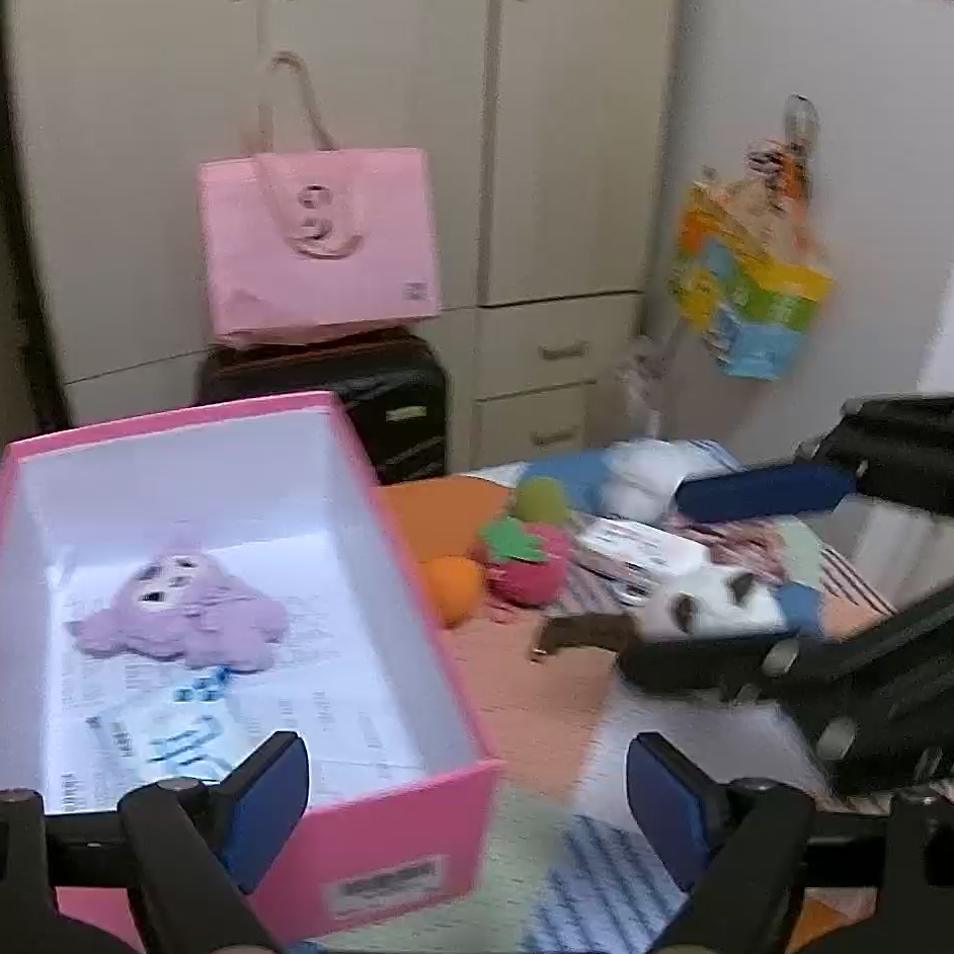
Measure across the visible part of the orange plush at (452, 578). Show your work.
Actual span: about 4.1 cm
Edge pixels: (445, 555), (467, 621)
Apparent span = sqrt((467 - 445)^2 + (621 - 555)^2) = 70 px
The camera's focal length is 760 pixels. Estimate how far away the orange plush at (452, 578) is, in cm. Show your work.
Distance = focal length * actual span / apparent span = 760 * 4.1 / 70 = 44.5 cm
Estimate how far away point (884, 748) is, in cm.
12.6
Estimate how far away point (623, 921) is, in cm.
31.2
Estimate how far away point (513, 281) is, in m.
1.235
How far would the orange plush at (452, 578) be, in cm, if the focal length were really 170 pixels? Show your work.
Distance = focal length * actual span / apparent span = 170 * 4.1 / 70 = 10.0 cm
